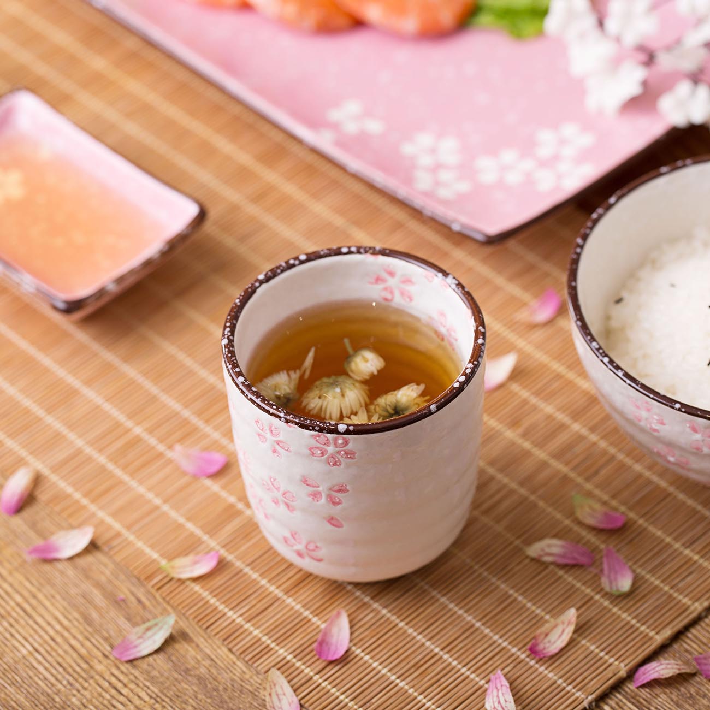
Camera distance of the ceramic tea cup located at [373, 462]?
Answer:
41.4 cm
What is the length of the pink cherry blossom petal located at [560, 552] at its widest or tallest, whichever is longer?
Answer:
2.1 cm
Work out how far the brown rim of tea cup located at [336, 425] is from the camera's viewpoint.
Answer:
40.5 cm
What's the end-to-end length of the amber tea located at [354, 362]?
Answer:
6.5 cm
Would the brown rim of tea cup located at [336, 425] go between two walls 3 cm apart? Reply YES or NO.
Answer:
NO
